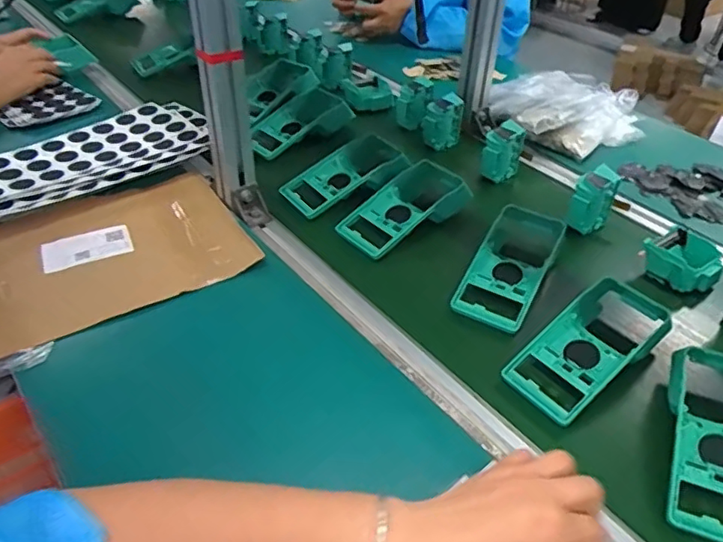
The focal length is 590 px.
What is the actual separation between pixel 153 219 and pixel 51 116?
1.352ft

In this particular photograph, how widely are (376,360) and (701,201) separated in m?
0.584

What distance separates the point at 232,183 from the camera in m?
0.778

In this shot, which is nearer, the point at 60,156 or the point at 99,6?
the point at 60,156

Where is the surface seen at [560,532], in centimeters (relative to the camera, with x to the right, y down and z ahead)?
(10.7, 14.1, 31.4)

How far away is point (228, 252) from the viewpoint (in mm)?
727

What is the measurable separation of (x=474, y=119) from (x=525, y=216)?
304mm

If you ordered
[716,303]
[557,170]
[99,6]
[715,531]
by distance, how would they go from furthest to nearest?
[99,6] → [557,170] → [716,303] → [715,531]

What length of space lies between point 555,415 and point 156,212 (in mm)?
563

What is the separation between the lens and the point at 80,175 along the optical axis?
79.4 centimetres

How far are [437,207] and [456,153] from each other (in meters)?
0.330

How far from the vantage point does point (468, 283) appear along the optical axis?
26.74 inches

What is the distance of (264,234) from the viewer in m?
0.779

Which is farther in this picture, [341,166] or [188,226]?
[341,166]

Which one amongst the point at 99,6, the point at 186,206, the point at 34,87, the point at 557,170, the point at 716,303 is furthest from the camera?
the point at 99,6

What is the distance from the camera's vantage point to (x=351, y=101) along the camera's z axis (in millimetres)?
1131

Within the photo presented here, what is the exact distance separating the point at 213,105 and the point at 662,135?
813 mm

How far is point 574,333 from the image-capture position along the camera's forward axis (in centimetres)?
61.8

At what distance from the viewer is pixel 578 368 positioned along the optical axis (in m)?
0.585

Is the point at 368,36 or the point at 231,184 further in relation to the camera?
the point at 368,36

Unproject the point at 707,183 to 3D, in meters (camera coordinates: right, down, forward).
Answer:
(0.539, -0.137, 0.908)

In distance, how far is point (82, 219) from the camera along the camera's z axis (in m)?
0.778

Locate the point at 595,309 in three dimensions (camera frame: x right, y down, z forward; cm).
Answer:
(26.1, 4.3, 65.2)
